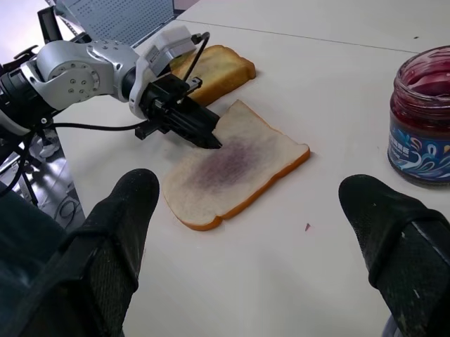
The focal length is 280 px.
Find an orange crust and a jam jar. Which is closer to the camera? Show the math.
Orange crust: pixel (208, 94), depth ≈ 38.1 cm
Jam jar: pixel (419, 136), depth ≈ 17.8 cm
Comparison: 17.8 < 38.1
Closer: jam jar
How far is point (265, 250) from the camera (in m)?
0.223
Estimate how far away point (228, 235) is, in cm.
24.5
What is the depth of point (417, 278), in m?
0.064
